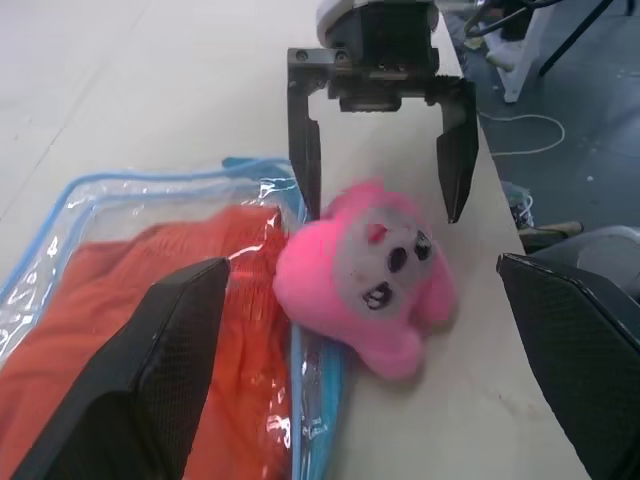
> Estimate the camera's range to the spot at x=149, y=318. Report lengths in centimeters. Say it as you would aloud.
seven centimetres
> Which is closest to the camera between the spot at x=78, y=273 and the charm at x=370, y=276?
the charm at x=370, y=276
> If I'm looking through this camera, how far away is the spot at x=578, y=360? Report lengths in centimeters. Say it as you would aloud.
seven centimetres
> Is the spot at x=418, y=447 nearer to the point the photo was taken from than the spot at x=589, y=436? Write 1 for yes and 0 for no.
0
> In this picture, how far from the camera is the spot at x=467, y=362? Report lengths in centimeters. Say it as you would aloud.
twenty-one centimetres
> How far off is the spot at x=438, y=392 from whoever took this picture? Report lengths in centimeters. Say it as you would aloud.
twenty centimetres
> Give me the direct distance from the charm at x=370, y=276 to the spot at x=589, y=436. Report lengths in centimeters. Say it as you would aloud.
eleven centimetres
